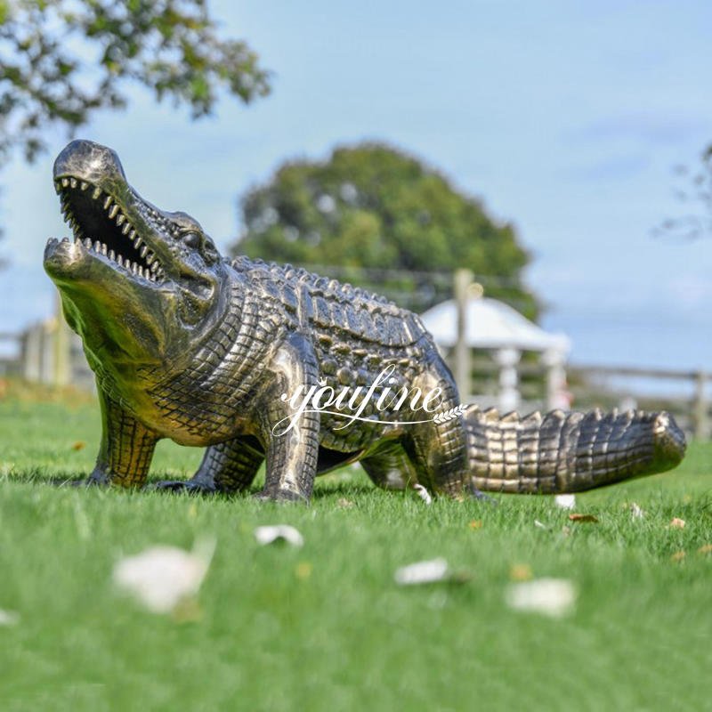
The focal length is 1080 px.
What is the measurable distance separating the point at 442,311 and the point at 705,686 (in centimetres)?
2144

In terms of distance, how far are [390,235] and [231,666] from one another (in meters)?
39.6

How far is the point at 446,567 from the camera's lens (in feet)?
9.53

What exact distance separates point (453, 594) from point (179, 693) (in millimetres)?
801

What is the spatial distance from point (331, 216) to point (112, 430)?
38480 mm

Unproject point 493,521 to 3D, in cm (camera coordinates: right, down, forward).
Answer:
(56, 68, 440)

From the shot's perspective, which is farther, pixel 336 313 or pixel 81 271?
pixel 336 313

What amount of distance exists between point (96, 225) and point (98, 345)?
19.6 inches

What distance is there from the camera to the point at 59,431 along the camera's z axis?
11258 millimetres

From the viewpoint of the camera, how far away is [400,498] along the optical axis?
17.8ft

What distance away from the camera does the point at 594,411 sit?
21.2 ft

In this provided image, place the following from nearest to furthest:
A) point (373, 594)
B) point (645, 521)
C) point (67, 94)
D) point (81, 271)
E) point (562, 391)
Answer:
1. point (373, 594)
2. point (81, 271)
3. point (645, 521)
4. point (67, 94)
5. point (562, 391)

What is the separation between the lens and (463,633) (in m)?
2.58

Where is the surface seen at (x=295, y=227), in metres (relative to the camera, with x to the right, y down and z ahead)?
(-2.44, -5.15, 43.28)

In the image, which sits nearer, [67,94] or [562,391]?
[67,94]

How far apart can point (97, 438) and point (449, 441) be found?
5.88 metres

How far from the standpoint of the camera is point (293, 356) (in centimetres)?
473

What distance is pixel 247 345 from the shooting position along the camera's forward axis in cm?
466

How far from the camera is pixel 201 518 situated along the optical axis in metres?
3.46

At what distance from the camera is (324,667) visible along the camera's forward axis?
95.0 inches

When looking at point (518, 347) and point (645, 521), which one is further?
point (518, 347)

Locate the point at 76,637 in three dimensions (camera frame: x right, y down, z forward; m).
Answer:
(-0.62, 0.63, 2.40)

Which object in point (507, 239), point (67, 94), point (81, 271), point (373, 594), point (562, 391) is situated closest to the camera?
point (373, 594)
